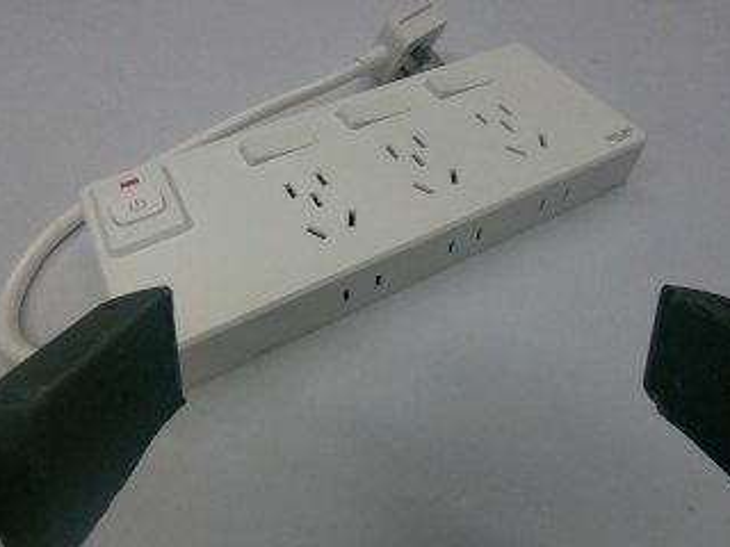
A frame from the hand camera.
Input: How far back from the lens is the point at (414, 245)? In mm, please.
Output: 170mm.
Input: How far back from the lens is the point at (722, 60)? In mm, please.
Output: 277mm.
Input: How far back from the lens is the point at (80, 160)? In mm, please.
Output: 232mm.
